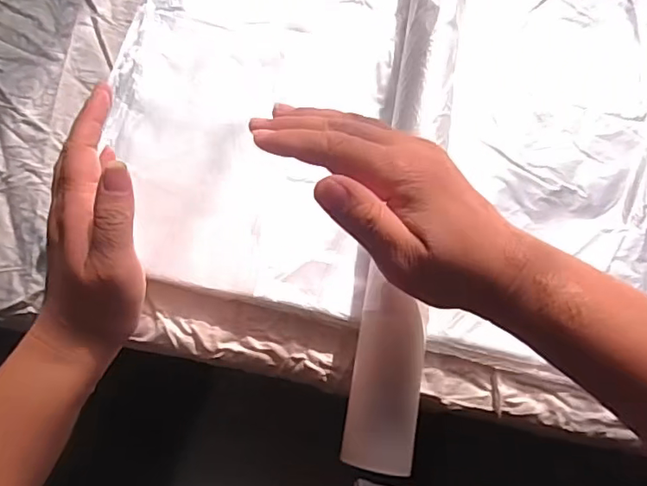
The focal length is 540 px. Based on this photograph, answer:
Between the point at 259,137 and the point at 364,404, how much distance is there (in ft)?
0.540

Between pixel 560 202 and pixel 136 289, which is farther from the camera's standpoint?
pixel 560 202

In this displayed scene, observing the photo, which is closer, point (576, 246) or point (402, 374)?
point (402, 374)

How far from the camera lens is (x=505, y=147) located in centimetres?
39.1

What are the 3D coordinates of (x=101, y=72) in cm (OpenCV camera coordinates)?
(-17.5, -13.5, 41.0)

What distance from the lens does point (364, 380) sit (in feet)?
1.062

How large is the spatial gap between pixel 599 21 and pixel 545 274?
273 millimetres

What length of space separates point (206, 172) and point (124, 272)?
0.136m

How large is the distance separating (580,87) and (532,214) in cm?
10.8

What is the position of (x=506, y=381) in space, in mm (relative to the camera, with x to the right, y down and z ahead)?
(115, 87, 362)

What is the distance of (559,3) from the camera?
421 millimetres

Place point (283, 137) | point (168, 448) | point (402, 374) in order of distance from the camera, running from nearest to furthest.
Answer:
point (283, 137), point (402, 374), point (168, 448)

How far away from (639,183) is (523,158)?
0.260 feet

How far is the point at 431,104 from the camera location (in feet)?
1.192

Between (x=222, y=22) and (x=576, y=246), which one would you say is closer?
(x=576, y=246)

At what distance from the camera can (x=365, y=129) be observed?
258 mm

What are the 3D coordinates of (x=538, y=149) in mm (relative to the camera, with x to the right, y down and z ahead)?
(153, -68, 393)

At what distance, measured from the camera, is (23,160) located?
0.386 meters

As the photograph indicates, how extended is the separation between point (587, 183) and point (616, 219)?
0.098ft

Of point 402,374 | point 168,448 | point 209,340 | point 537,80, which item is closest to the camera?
point 402,374

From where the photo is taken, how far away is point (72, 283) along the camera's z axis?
0.851ft

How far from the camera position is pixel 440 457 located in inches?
18.30

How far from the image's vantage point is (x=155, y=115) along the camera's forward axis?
1.257 ft
